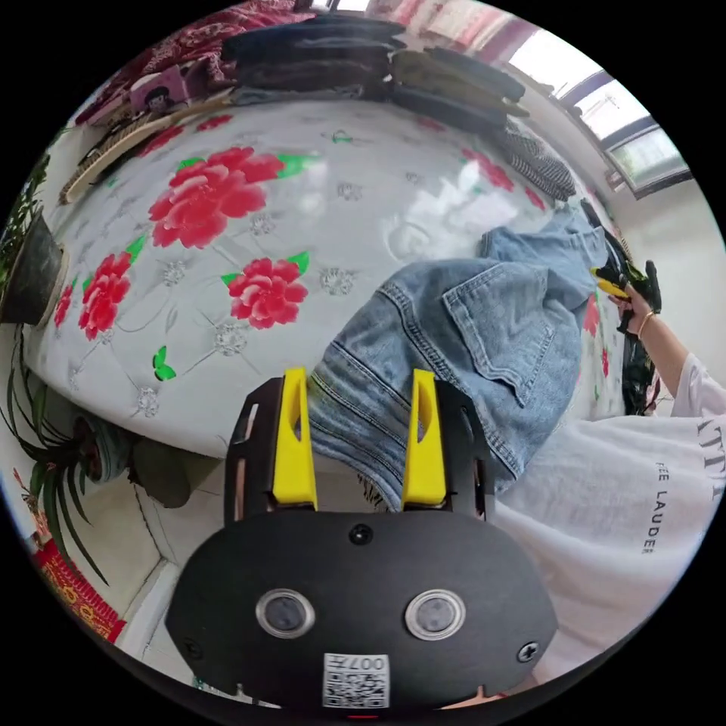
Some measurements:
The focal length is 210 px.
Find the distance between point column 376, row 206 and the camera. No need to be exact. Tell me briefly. Roughly 270 mm.
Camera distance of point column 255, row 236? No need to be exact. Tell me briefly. About 225 mm from the camera.
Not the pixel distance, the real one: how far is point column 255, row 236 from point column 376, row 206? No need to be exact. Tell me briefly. ~183 mm
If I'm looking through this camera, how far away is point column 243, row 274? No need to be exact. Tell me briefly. I'd estimate 217 mm.
